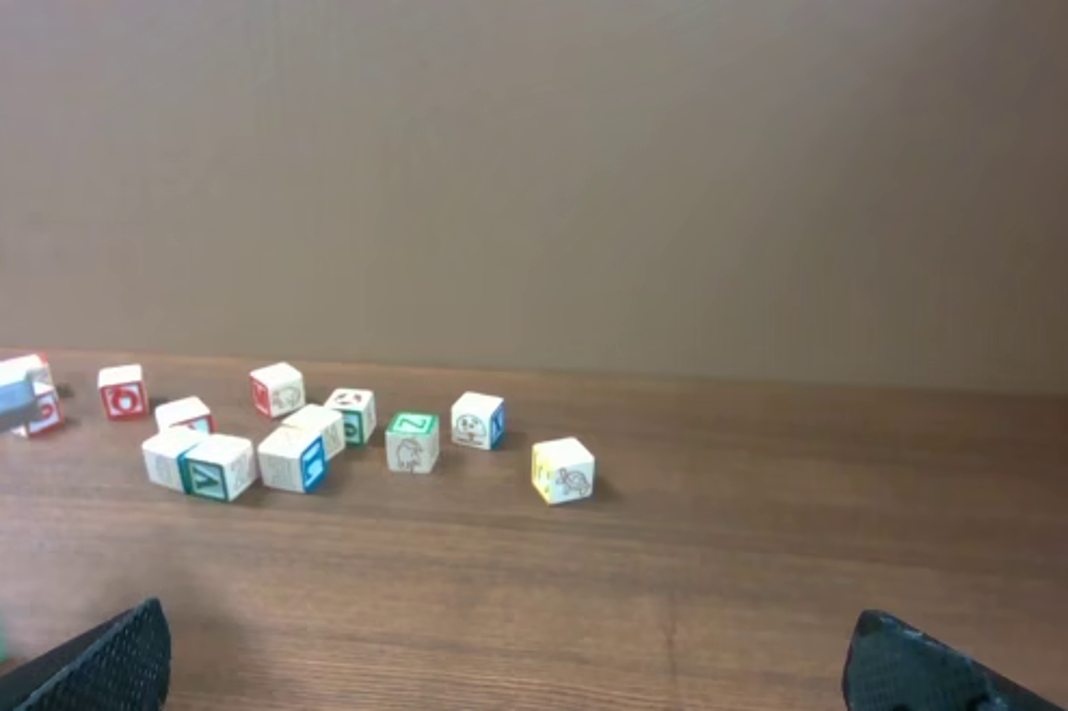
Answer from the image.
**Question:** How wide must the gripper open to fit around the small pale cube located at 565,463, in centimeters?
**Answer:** around 3.9 cm

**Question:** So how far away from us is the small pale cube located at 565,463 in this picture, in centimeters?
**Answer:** around 44.2 cm

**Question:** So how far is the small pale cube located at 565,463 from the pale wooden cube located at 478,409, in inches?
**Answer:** around 3.5 in

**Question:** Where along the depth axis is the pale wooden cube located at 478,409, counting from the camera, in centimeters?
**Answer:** around 50.4 cm

